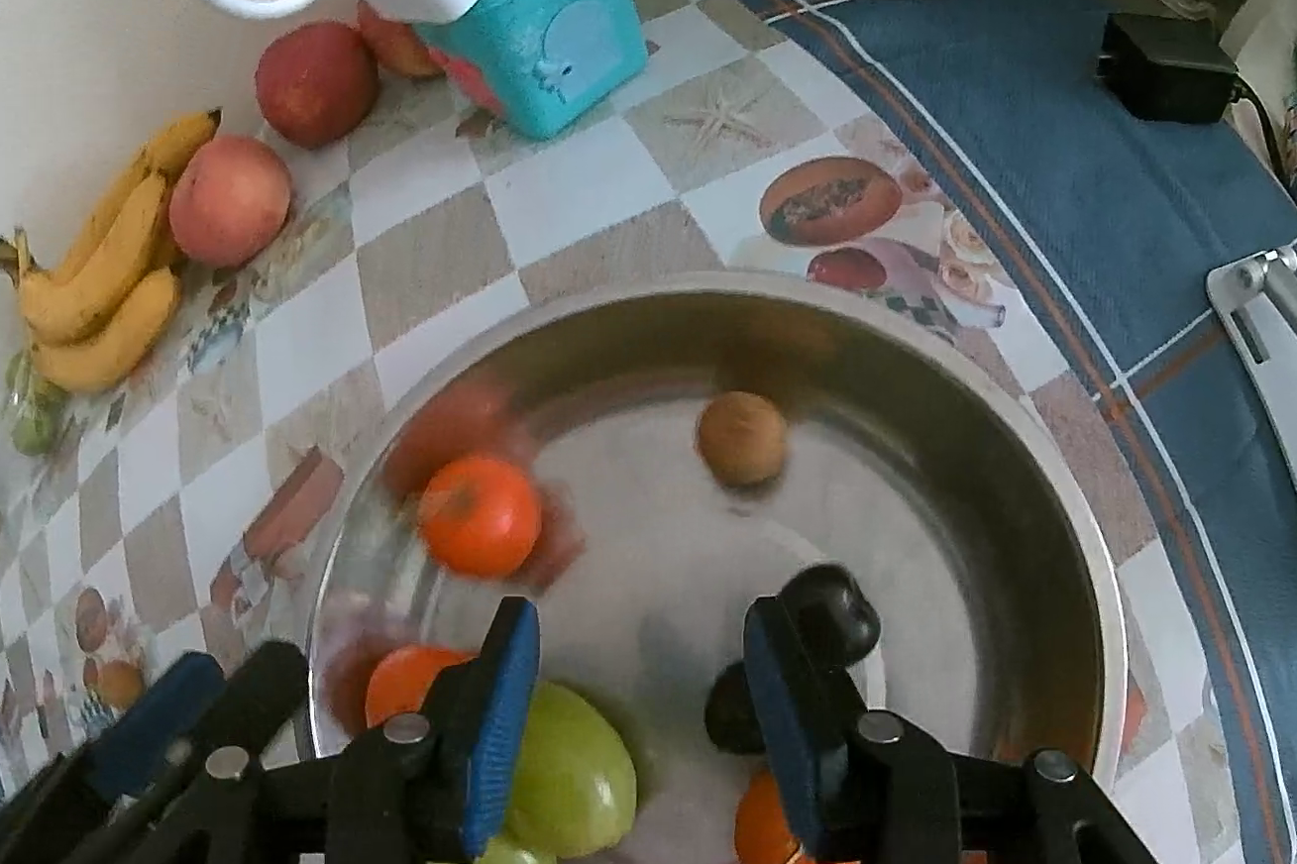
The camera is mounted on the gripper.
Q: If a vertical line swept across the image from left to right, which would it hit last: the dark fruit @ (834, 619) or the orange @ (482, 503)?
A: the dark fruit
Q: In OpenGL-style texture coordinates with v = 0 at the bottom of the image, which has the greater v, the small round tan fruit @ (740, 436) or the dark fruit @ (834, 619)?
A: the small round tan fruit
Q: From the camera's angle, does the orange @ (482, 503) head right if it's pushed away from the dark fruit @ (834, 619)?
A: no
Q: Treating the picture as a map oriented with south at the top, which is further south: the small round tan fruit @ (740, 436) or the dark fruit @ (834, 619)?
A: the small round tan fruit
